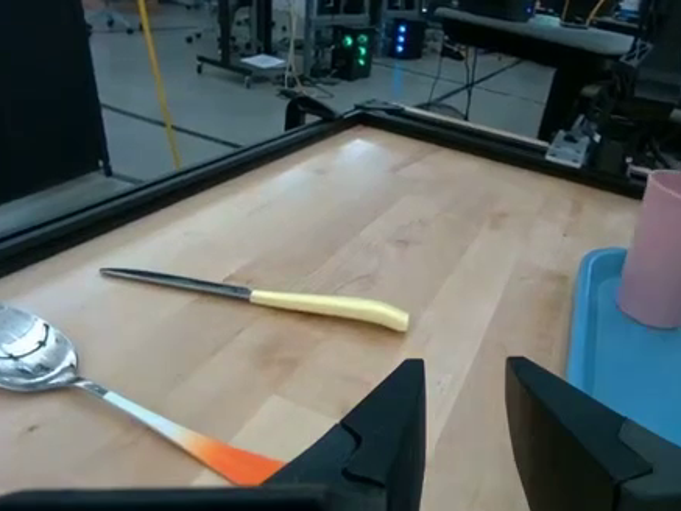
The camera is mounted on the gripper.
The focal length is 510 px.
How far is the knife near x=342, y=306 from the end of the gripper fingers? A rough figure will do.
approximately 24 centimetres
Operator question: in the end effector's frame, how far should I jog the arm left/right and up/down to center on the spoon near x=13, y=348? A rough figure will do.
21 centimetres to the left / 6 centimetres down
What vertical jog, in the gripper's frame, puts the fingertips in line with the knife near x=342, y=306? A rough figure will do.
8 centimetres down
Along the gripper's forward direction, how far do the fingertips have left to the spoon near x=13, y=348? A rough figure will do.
approximately 13 centimetres
